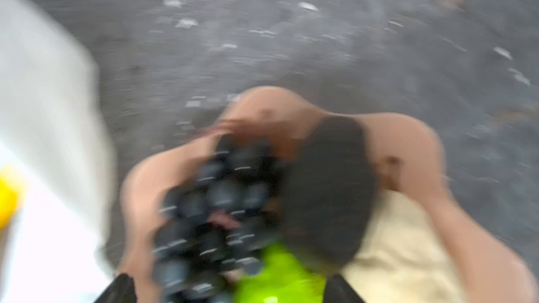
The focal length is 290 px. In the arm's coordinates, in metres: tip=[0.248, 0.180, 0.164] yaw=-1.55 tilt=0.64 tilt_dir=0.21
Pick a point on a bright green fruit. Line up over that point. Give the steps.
Bright green fruit: at (282, 302)
Going straight down, the gripper lands at: (244, 238)
Gap right in the image ≈ 0.020 m
Gap up in the image ≈ -0.035 m
Image right, in the arm's axes = (cos(yaw), sin(yaw)) = (cos(-1.55), sin(-1.55)) = (0.021, -1.000)
Image up, in the arm's axes = (-sin(yaw), cos(yaw)) = (1.000, 0.021)
Move = gap right × image right + gap up × image up = 0.020 × (0.021, -1.000) + (-0.035) × (1.000, 0.021) = (-0.035, -0.021) m
Goal = tip + move = (0.248, 0.180) + (-0.035, -0.021) = (0.213, 0.159) m
Distance to move = √((-0.035)² + (-0.021)²) = 0.041 m
Lined up to begin with (within 0.02 m)? 0.041 ≥ 0.02, so no
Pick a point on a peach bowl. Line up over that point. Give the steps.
Peach bowl: at (487, 267)
Going straight down, the gripper lands at: (244, 238)
Gap right in the image ≈ 0.140 m
Gap up in the image ≈ -0.018 m
Image right, in the arm's axes = (cos(yaw), sin(yaw)) = (cos(-1.55), sin(-1.55)) = (0.021, -1.000)
Image up, in the arm's axes = (-sin(yaw), cos(yaw)) = (1.000, 0.021)
Move = gap right × image right + gap up × image up = 0.140 × (0.021, -1.000) + (-0.018) × (1.000, 0.021) = (-0.015, -0.140) m
Goal = tip + move = (0.248, 0.180) + (-0.015, -0.140) = (0.233, 0.040) m
Distance to move = √((-0.015)² + (-0.140)²) = 0.141 m
Lined up to begin with (within 0.02 m)? 0.141 ≥ 0.02, so no
